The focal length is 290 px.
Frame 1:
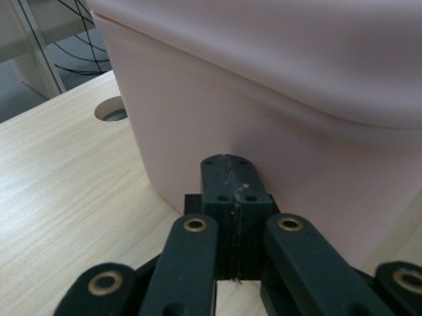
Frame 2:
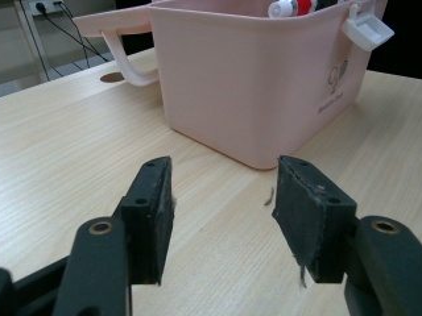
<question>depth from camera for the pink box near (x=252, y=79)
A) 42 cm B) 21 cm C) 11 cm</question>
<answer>B) 21 cm</answer>
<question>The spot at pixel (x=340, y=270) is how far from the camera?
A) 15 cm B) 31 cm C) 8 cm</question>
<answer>C) 8 cm</answer>
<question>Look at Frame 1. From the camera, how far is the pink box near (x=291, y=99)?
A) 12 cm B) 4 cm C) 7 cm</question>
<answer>C) 7 cm</answer>
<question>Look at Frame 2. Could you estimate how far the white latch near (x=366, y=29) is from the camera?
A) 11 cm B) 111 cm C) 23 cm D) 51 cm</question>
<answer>C) 23 cm</answer>
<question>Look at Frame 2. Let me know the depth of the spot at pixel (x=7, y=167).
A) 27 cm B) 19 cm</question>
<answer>A) 27 cm</answer>
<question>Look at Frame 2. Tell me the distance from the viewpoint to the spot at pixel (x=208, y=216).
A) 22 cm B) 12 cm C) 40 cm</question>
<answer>A) 22 cm</answer>
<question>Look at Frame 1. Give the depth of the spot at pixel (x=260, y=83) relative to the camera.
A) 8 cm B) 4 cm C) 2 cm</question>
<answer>A) 8 cm</answer>
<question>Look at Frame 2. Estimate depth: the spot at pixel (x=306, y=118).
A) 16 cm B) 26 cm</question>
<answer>B) 26 cm</answer>
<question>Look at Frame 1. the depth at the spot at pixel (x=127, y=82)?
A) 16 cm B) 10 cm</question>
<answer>A) 16 cm</answer>
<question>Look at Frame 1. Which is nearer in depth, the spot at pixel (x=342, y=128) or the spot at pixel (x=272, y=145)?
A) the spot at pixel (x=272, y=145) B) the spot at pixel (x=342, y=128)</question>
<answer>B) the spot at pixel (x=342, y=128)</answer>
